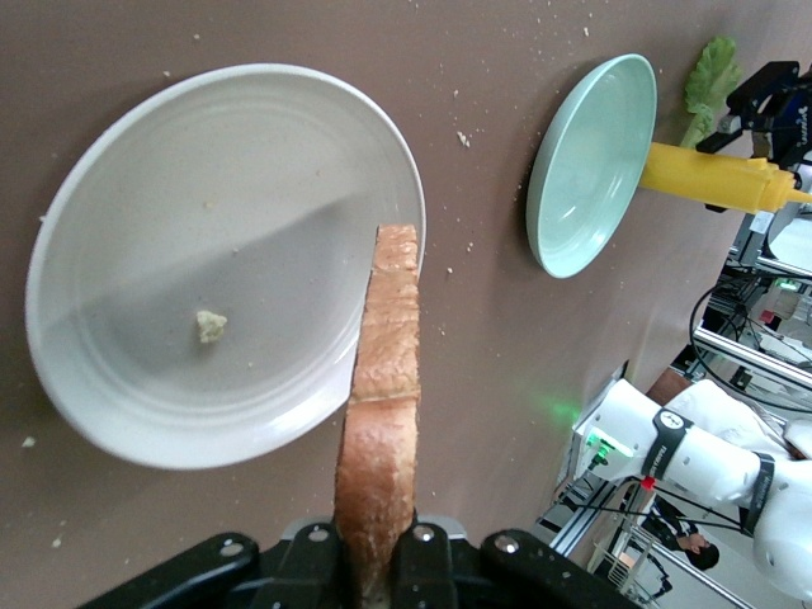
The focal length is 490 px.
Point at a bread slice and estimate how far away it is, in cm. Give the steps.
Position in the image: (378, 440)
Edges: (346, 415), (417, 418)
Apparent span = √((417 - 346)² + (418 - 415)²) = 71 px
Physical span ≈ 1.7 cm
Depth = focal length · physical span / apparent span = 490 · 1.7 / 71 = 11.7 cm
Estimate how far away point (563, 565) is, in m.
0.10
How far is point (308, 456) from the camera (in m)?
0.35
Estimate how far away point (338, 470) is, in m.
0.11
